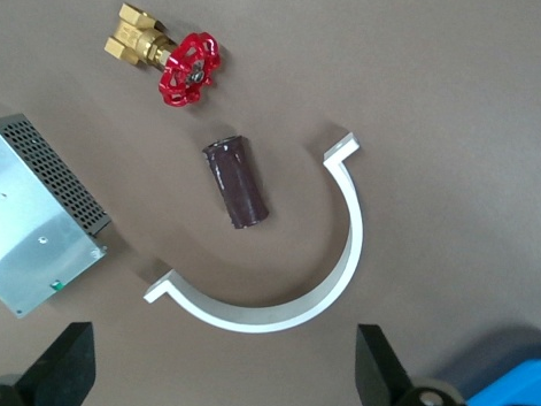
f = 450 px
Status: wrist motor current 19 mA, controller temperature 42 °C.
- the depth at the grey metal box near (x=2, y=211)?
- Roughly 12.4 in.
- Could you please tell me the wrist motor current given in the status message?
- The wrist motor current is 19 mA.
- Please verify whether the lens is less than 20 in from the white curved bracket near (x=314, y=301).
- yes
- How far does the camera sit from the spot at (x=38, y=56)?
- Roughly 12.4 in.
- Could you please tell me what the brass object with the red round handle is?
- A valve
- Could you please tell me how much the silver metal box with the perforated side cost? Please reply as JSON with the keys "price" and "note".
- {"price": null, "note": "The price can't be told from the photo."}
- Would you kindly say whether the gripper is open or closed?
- The gripper is open.
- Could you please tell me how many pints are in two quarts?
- There are four pints in two quarts.
